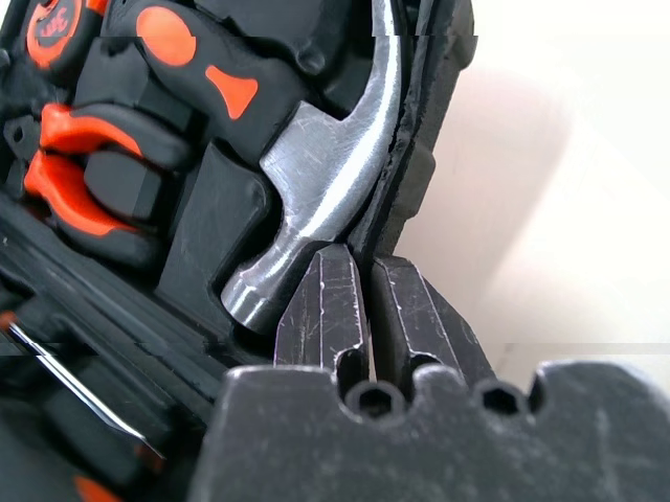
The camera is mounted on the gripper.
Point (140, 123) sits 4.3 in from the camera.
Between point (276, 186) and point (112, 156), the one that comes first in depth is point (276, 186).
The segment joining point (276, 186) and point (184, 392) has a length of 2.1 in.
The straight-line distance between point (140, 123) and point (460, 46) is 3.2 in.
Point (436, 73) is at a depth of 3.2 in.
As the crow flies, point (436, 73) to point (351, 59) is 0.8 in.
